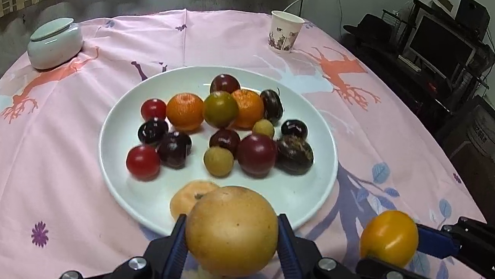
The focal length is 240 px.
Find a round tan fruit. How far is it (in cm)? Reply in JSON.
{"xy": [232, 230], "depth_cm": 9.8}
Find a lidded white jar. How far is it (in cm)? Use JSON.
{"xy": [55, 43], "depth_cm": 33.2}
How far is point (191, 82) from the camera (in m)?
0.312
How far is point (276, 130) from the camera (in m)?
0.288
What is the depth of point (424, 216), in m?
0.222
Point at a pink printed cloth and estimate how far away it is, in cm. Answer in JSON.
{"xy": [41, 184], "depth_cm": 20.0}
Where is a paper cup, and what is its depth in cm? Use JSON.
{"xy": [286, 31], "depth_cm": 42.0}
